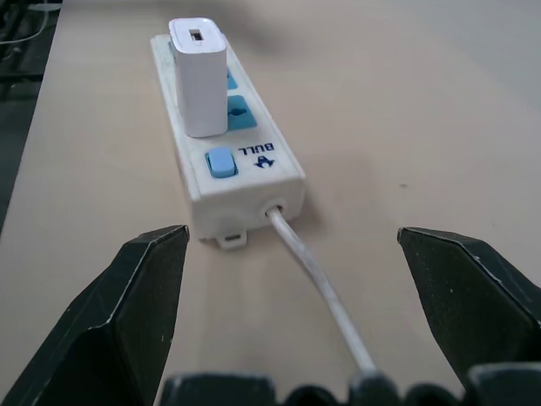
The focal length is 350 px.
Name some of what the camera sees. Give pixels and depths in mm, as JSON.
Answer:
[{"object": "blue switch", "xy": [220, 161], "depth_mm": 165}]

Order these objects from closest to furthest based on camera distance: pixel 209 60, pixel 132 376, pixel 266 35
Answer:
pixel 132 376, pixel 209 60, pixel 266 35

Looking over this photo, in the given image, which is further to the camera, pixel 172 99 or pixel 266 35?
pixel 266 35

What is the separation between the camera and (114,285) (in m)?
0.063

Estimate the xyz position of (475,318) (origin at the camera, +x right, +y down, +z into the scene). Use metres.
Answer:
(0.042, 0.024, 0.070)

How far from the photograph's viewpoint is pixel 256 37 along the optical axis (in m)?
0.327

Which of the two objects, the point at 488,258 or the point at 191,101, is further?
the point at 191,101

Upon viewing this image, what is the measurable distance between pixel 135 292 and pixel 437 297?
0.228 ft

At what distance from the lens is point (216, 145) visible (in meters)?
0.177

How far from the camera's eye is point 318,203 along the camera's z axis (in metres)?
0.200

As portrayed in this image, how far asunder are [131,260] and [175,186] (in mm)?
140

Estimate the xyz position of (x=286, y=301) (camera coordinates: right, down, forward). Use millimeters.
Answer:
(7, 46, 160)

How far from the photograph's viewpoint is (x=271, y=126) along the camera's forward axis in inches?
7.53

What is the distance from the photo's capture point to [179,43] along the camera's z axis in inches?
6.08

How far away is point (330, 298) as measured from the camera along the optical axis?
14.4cm

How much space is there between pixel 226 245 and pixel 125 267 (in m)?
0.110

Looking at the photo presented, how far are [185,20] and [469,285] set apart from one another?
6.61 inches

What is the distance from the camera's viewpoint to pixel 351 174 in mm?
216
